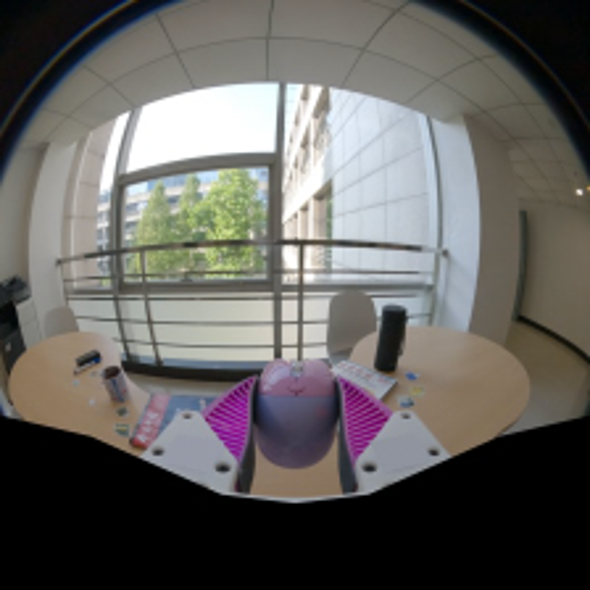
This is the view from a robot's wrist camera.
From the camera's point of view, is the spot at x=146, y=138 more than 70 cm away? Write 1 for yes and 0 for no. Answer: 1
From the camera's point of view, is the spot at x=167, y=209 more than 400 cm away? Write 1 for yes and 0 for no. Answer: 0
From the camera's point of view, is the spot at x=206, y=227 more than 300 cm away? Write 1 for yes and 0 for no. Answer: 0
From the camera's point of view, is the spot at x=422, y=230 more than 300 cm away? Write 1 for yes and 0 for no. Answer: 0
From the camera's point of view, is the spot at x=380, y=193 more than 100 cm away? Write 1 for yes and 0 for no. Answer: 1
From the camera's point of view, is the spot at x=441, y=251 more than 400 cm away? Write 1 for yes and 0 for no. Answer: 0
